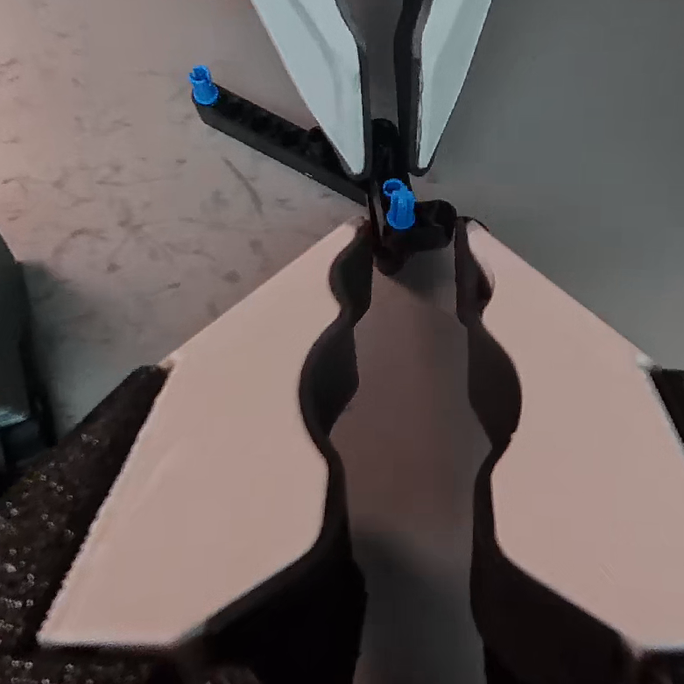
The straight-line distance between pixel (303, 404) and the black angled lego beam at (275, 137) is 9.7 centimeters.
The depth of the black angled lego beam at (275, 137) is 17.0 centimeters.
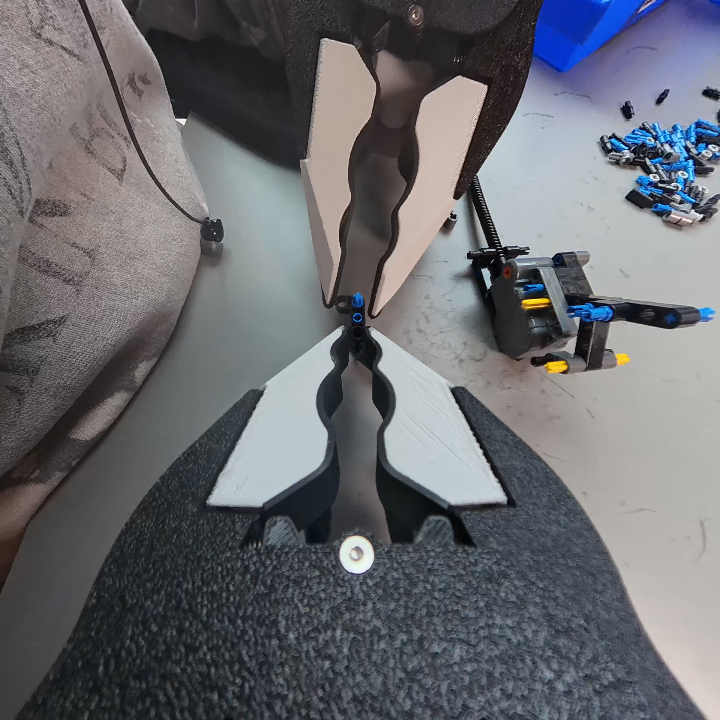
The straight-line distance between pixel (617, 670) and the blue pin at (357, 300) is 13.6 centimeters.
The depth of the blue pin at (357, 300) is 15.0 centimeters.
